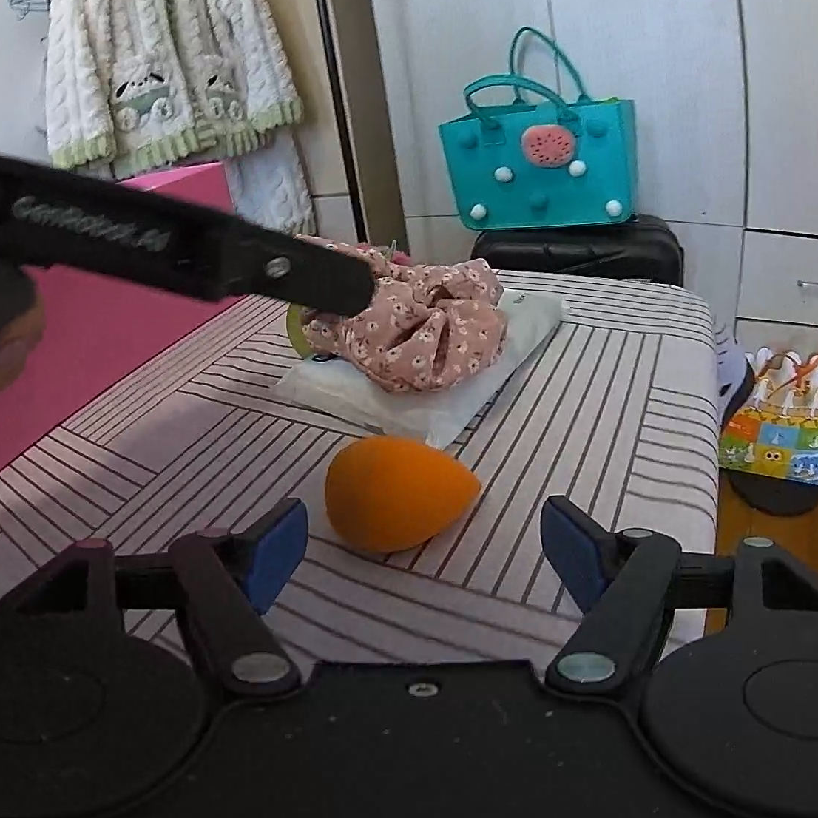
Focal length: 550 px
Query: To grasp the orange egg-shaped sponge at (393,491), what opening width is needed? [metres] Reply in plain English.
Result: The breadth of the orange egg-shaped sponge at (393,491) is about 0.045 m.
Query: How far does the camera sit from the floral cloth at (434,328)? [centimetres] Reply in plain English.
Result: The depth of the floral cloth at (434,328) is 22.6 cm.
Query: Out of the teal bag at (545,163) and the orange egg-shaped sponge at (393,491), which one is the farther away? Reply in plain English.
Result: As for the teal bag at (545,163) and the orange egg-shaped sponge at (393,491), the farther away is the teal bag.
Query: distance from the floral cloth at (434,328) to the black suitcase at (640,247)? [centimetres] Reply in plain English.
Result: The 3D distance between the floral cloth at (434,328) and the black suitcase at (640,247) comes to 69.7 cm.
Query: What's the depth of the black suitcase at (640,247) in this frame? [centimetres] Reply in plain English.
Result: The distance from the camera to the black suitcase at (640,247) is 80.3 cm.
